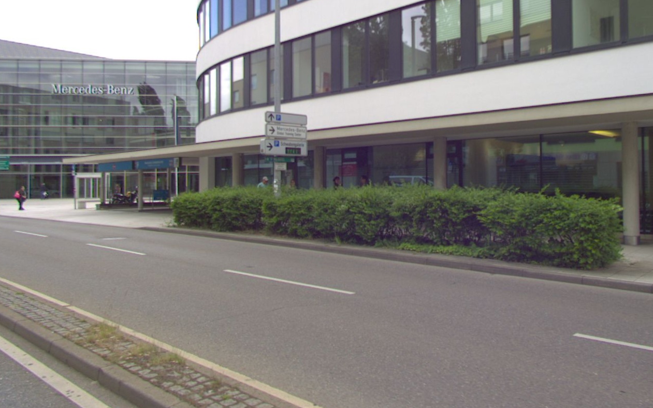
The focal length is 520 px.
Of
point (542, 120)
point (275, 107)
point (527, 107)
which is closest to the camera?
point (542, 120)

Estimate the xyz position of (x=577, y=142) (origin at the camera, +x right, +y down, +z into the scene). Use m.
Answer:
(7.57, -1.78, 15.02)

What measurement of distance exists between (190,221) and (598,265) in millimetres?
12842

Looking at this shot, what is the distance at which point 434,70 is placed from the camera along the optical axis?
1522 cm

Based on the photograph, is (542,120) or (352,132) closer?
(542,120)

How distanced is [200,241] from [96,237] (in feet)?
17.3

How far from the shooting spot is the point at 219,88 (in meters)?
24.2

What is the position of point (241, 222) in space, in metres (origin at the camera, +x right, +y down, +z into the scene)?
(-2.54, 0.54, 16.02)

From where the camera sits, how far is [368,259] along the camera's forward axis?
1154 cm

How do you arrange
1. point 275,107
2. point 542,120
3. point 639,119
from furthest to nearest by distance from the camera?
point 275,107 > point 542,120 > point 639,119

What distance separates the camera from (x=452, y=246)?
35.6 ft

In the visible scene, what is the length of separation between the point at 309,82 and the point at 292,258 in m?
10.3

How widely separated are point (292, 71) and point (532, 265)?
13.3 meters

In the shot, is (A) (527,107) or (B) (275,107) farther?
(B) (275,107)

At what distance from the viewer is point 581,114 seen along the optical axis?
10.6 metres

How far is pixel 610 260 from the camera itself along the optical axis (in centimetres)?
882

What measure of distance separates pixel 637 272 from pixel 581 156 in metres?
30.0

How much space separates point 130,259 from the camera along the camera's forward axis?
40.5 ft

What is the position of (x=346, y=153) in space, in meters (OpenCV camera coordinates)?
(0.76, -1.81, 18.97)

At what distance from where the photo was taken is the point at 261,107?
73.8ft

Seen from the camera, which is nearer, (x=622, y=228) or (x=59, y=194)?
(x=622, y=228)

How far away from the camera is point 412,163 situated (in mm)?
49809

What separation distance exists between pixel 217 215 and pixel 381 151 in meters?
6.00
